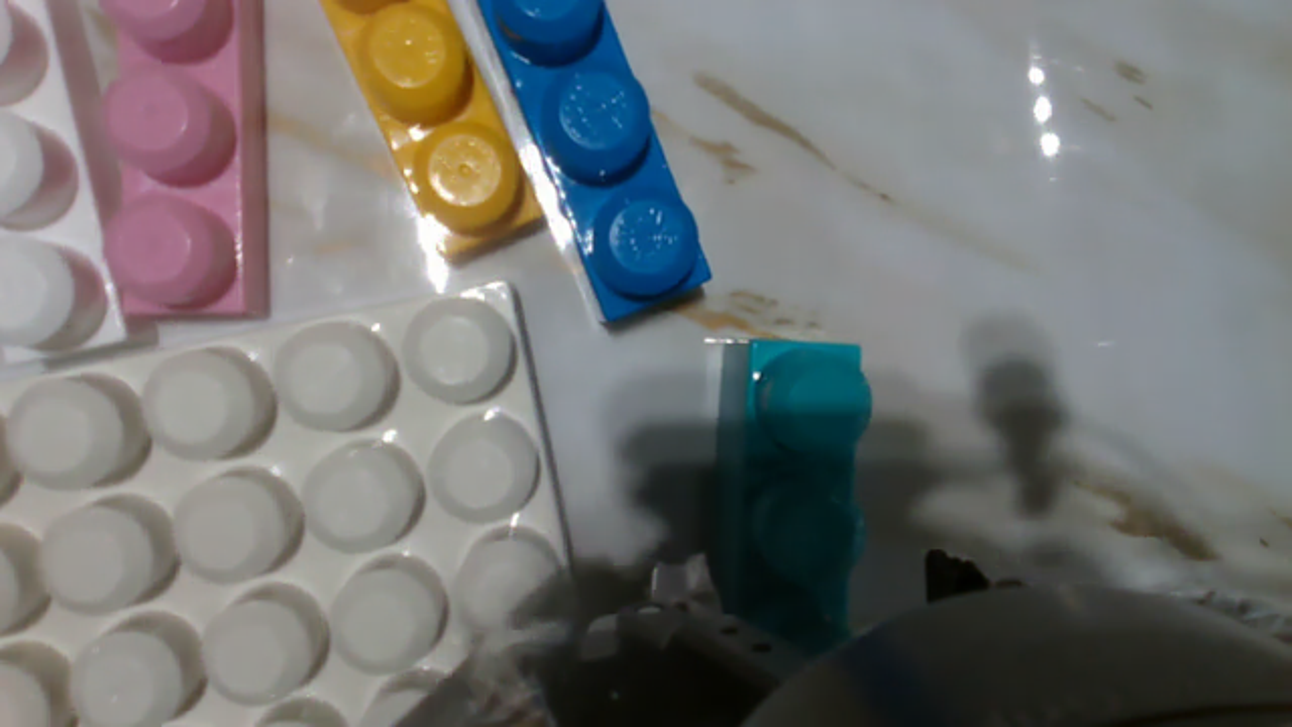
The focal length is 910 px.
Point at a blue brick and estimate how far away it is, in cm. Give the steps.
Position in the image: (580, 93)
Edge pixels: (547, 161), (651, 120)
Size in the image = √((651 - 547)² + (161 - 120)²) = 112 px
Physical size ≈ 2.8 cm
Depth = focal length × physical size / size in the image = 910 × 2.8 / 112 = 22.8 cm
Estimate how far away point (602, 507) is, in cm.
27.7
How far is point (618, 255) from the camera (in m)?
0.220
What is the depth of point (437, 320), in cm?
22.9
